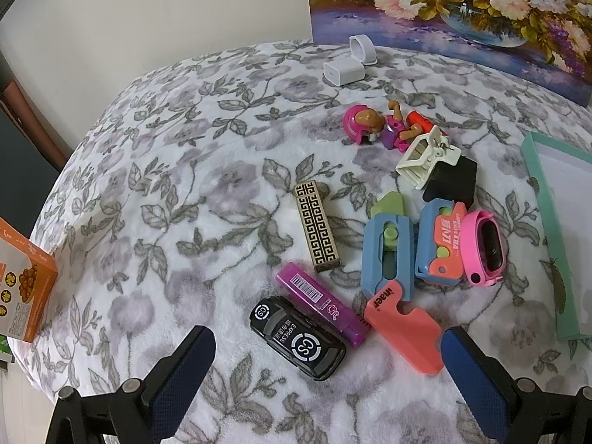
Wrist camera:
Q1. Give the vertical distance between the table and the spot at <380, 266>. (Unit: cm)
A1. 1.7 cm

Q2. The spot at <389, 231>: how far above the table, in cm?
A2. 1.6 cm

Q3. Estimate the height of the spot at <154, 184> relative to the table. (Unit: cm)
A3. 0.0 cm

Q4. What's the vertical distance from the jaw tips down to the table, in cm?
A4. 6.4 cm

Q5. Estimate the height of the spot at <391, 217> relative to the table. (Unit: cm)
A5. 1.5 cm

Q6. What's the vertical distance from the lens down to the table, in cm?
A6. 19.7 cm

